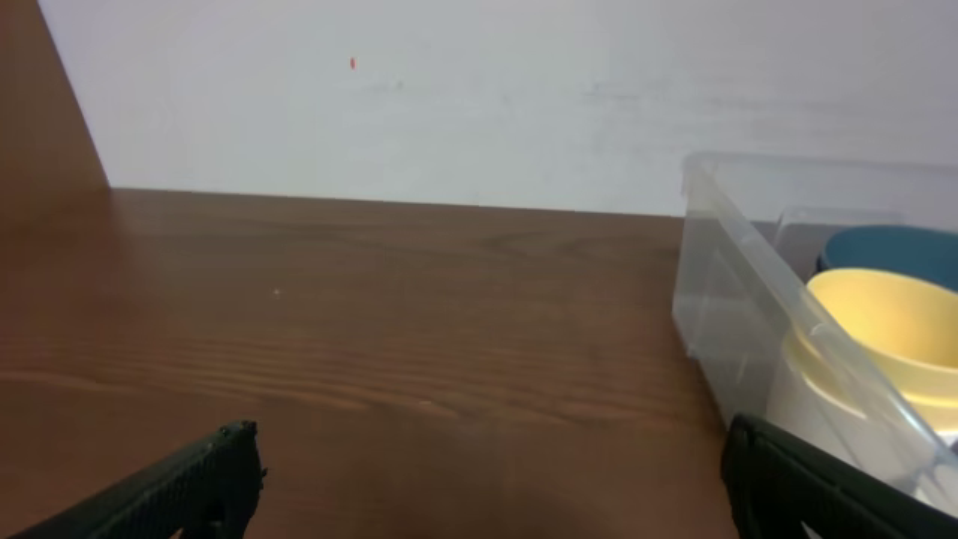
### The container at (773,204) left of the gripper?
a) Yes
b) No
b) No

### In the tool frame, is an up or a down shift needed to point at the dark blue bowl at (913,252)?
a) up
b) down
b) down

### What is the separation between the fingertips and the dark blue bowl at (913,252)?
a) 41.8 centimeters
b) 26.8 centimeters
a) 41.8 centimeters

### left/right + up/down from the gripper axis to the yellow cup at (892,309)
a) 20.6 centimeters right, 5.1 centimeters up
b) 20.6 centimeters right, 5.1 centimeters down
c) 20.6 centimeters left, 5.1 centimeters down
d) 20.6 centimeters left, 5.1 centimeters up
b) 20.6 centimeters right, 5.1 centimeters down

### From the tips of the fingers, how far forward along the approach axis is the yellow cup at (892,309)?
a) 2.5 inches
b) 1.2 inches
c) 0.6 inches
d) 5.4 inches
d) 5.4 inches

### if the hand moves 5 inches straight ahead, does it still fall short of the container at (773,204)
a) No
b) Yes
b) Yes

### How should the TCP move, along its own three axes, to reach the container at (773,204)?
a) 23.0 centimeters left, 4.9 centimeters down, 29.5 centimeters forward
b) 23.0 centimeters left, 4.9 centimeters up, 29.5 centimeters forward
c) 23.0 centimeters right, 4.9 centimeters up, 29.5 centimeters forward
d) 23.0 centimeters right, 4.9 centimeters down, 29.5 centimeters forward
d) 23.0 centimeters right, 4.9 centimeters down, 29.5 centimeters forward

